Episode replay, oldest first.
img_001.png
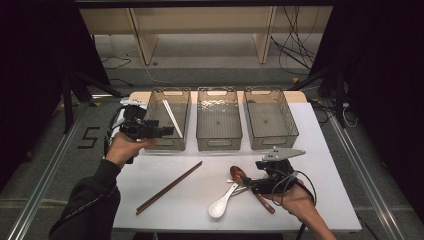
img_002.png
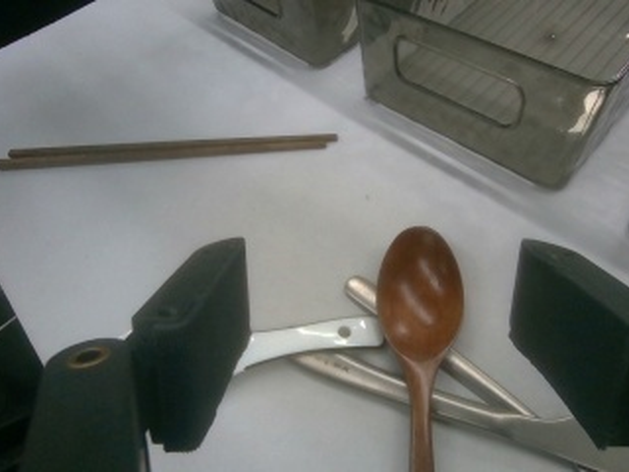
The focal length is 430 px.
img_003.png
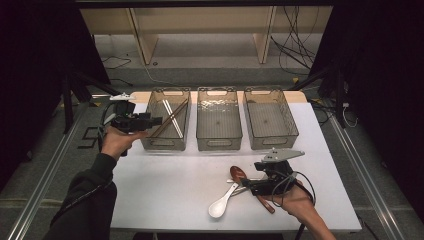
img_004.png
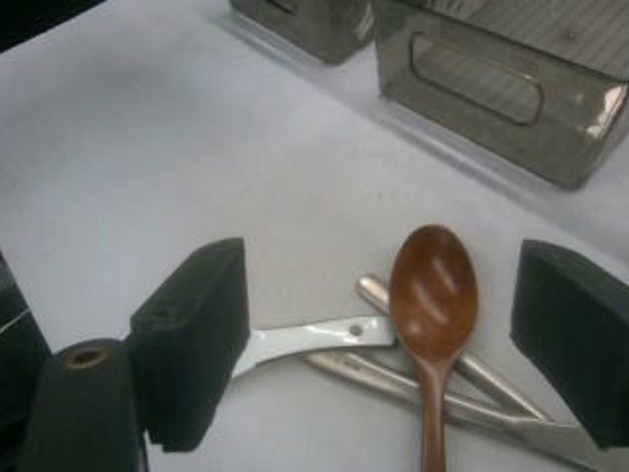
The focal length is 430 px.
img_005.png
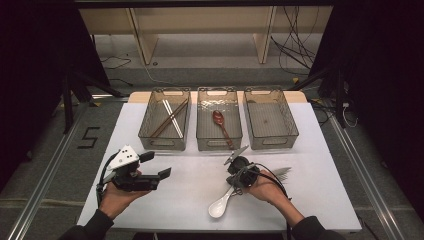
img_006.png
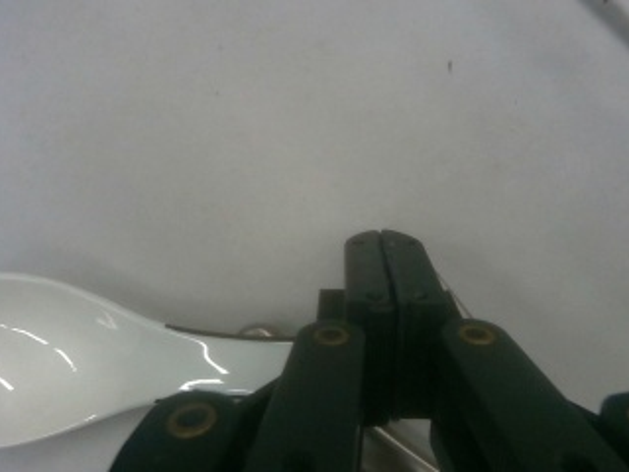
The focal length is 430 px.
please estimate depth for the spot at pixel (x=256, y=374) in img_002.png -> ~21.4 cm
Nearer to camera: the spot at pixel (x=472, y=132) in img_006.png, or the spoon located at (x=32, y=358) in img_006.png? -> the spoon located at (x=32, y=358) in img_006.png
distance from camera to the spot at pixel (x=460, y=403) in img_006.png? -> ~6.0 cm
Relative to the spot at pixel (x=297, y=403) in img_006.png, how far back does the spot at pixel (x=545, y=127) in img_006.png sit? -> ~6.3 cm
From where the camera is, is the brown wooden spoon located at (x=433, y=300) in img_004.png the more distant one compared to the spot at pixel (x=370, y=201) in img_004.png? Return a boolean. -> false
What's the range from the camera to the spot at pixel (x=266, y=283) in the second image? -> ~24.1 cm
